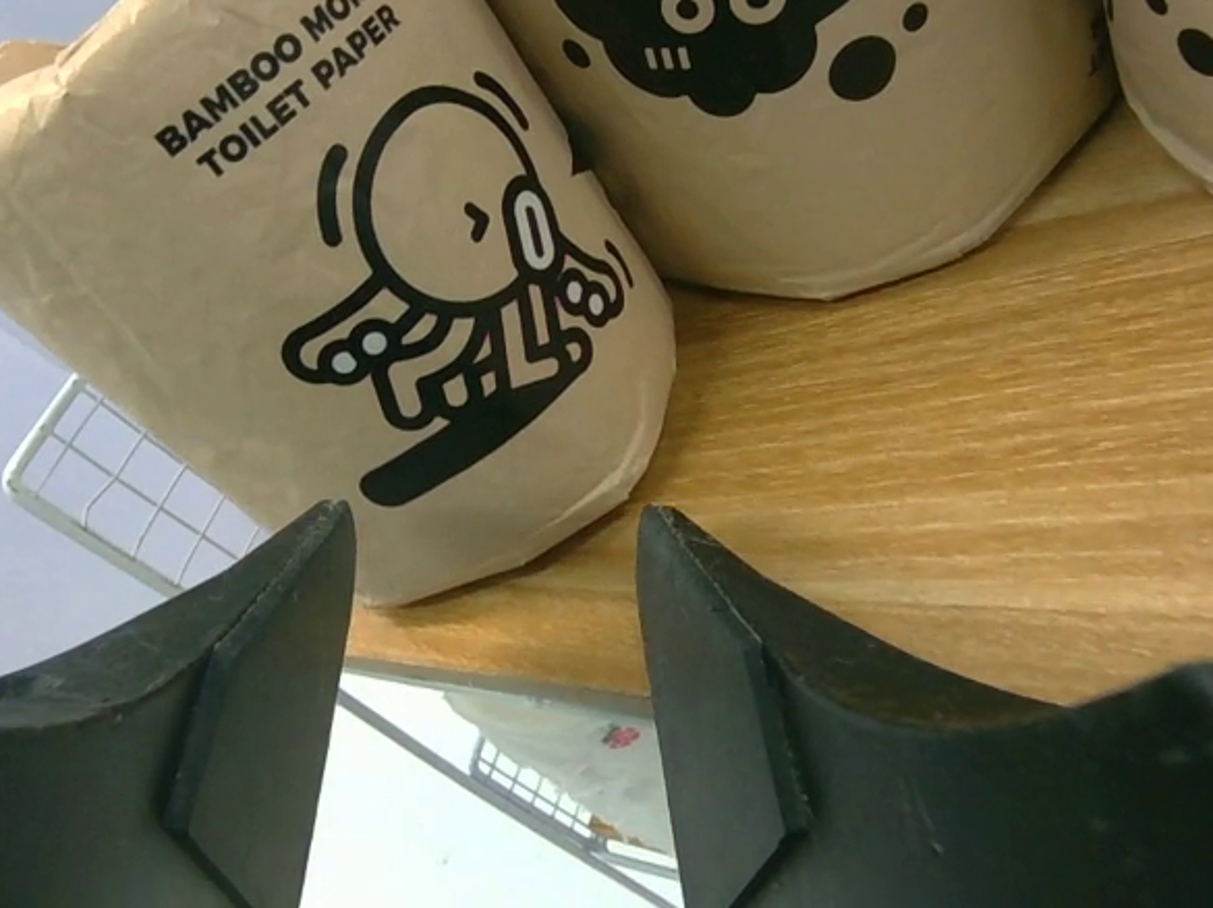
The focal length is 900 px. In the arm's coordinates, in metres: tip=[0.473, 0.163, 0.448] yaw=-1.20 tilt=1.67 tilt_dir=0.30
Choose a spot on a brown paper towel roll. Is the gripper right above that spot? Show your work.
Brown paper towel roll: pixel (258, 193)
Spot straight below the gripper: (583, 600)
Gap right in the image ≈ 0.001 m
Gap up in the image ≈ 0.020 m
Image right, in the arm's axes = (cos(yaw), sin(yaw)) = (cos(-1.20), sin(-1.20)) = (0.362, -0.932)
Image up, in the arm's axes = (-sin(yaw), cos(yaw)) = (0.932, 0.362)
Move = gap right * image right + gap up * image up = 0.001 * (0.362, -0.932) + 0.020 * (0.932, 0.362) = (0.019, 0.006) m
Goal = tip + move = (0.473, 0.163) + (0.019, 0.006) = (0.492, 0.169) m
Distance to move = sqrt(0.019^2 + 0.006^2) = 0.01992 m
Lined up (within 0.02 m)? 0.01992 < 0.02, so yes
